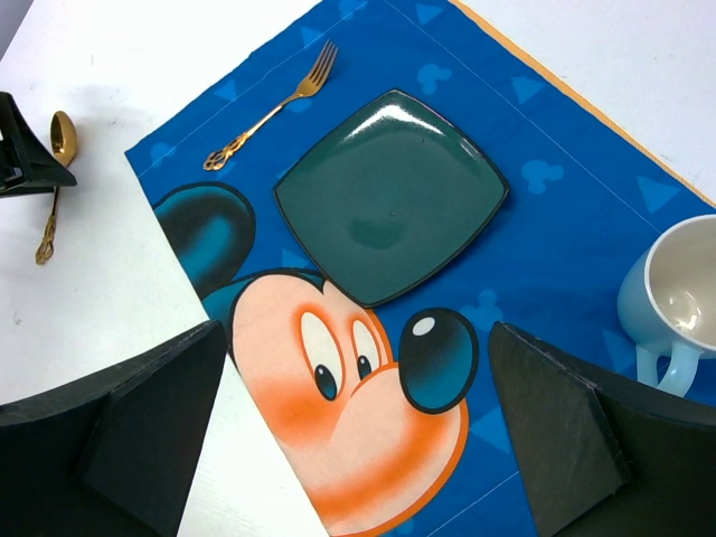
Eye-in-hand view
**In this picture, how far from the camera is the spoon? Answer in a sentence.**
The distance from the camera to the spoon is 22.1in.

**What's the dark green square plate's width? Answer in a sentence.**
The width of the dark green square plate is 7.2in.

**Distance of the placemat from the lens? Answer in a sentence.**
In camera coordinates, the placemat has a depth of 14.9in.

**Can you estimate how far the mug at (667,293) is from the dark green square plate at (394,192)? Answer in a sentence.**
The actual distance between the dark green square plate at (394,192) and the mug at (667,293) is close to 9.4in.

